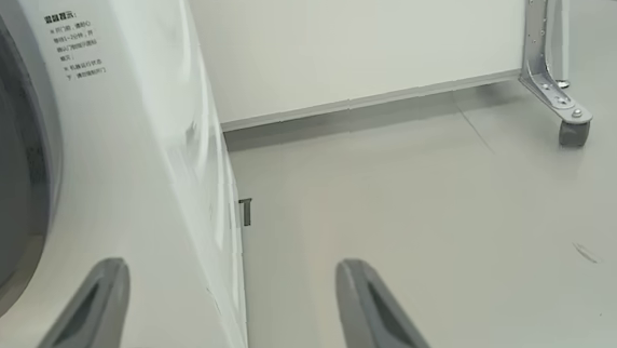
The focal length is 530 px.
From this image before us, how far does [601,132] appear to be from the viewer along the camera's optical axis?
0.984 metres

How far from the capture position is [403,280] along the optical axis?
2.418ft

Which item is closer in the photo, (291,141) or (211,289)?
(211,289)

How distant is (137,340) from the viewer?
49.0cm

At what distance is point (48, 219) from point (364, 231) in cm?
55.5

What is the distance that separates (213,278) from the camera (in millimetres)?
485

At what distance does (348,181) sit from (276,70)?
0.753 feet

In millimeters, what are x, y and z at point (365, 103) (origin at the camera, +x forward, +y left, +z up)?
(1041, -96, 127)

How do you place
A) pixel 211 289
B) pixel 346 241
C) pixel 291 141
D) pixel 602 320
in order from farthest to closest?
pixel 291 141 > pixel 346 241 > pixel 602 320 > pixel 211 289

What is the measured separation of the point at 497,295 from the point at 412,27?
1.567 feet

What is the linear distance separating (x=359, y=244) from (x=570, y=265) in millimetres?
267

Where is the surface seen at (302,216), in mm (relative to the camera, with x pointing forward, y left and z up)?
(885, 12, -67)

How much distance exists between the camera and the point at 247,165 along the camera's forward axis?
41.20 inches

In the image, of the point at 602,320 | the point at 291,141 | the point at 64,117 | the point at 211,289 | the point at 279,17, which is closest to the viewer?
the point at 64,117

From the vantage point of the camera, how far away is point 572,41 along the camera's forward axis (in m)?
1.288

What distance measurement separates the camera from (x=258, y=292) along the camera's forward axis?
0.746 m

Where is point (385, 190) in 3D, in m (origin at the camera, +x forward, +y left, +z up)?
(0.922, -0.122, -0.028)

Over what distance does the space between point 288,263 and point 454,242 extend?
9.24 inches

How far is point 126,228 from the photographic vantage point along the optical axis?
0.424 metres

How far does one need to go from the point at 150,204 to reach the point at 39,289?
14.0 centimetres

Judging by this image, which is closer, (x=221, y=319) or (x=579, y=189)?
(x=221, y=319)

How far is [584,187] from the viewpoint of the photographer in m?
0.866

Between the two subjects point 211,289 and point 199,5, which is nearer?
point 211,289
